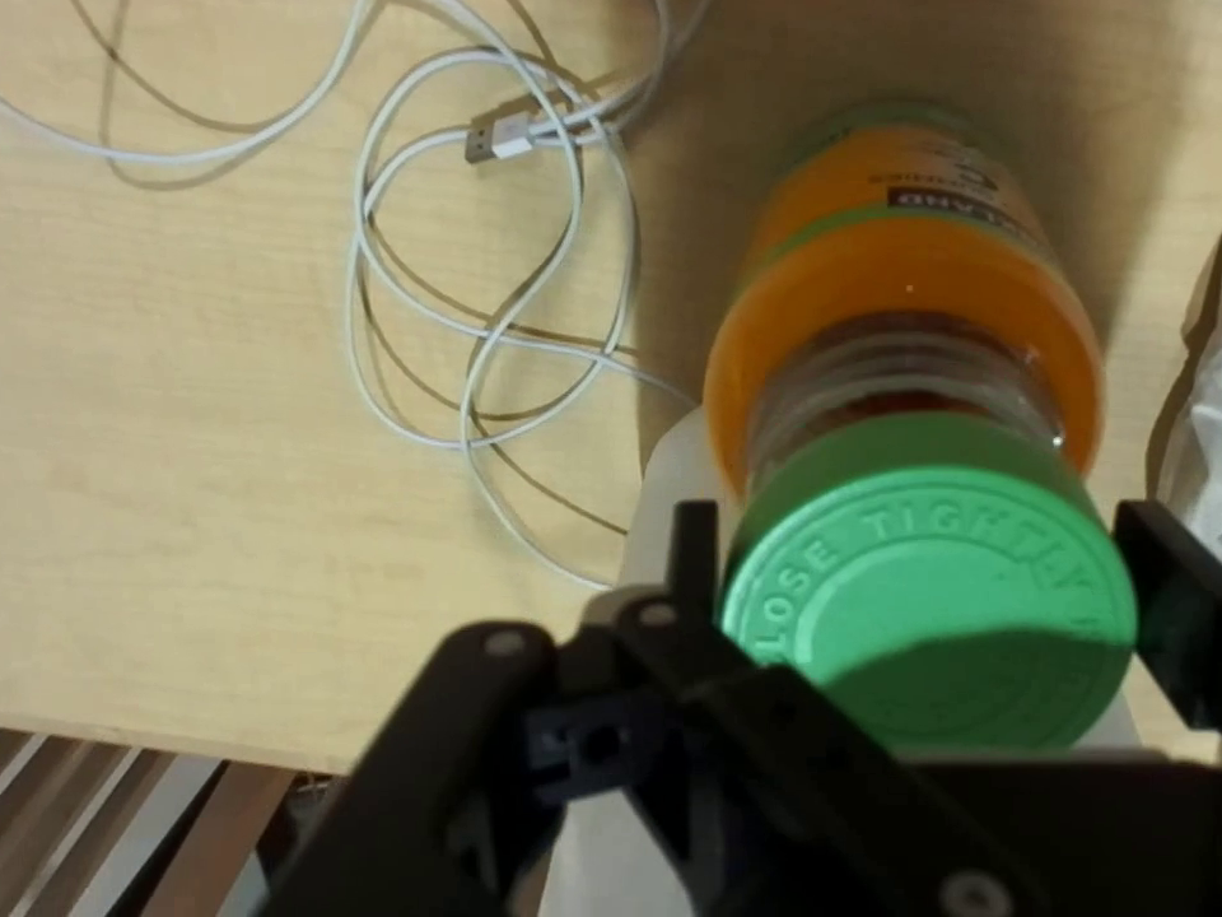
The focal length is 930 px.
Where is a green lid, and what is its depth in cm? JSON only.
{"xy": [928, 581], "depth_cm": 14.2}
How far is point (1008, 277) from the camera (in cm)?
17.5
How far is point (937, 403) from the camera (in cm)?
15.8
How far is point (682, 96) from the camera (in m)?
0.316
